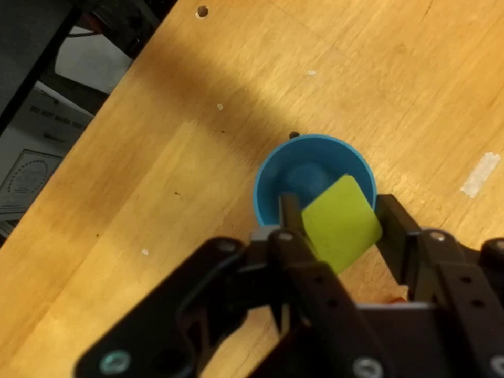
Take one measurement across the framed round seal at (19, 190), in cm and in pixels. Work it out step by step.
Physical size ≈ 16.7 cm
Endpoints: (6, 212), (42, 153)
Size in pixels = sqrt((42 - 6)^2 + (212 - 153)^2) = 69 px
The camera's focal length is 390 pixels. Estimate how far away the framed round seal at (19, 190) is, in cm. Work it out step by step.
Depth = focal length * physical size / size in pixels = 390 * 16.7 / 69 = 94.4 cm
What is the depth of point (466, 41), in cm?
31.5
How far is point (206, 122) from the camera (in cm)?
32.6
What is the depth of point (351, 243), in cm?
16.3
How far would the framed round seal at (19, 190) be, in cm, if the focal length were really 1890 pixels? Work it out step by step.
Depth = focal length * physical size / size in pixels = 1890 * 16.7 / 69 = 457.4 cm
